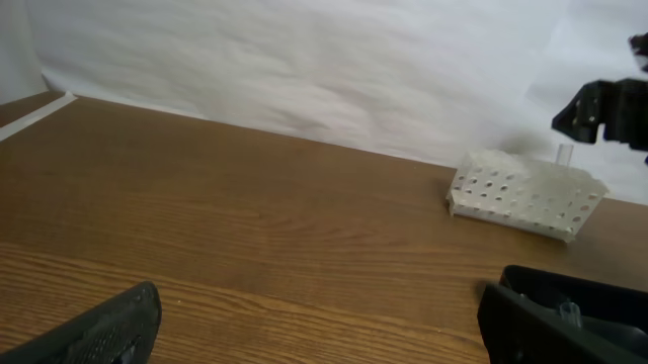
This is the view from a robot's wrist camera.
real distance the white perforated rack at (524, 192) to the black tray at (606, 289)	153 millimetres
